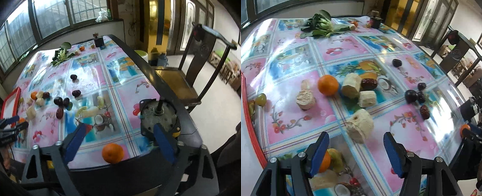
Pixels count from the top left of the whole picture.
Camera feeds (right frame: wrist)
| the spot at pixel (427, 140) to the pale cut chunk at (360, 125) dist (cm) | 14 |
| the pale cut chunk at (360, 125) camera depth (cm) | 12 |
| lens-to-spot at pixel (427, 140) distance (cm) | 16 |
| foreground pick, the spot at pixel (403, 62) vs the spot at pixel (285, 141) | spot at pixel (285, 141) |
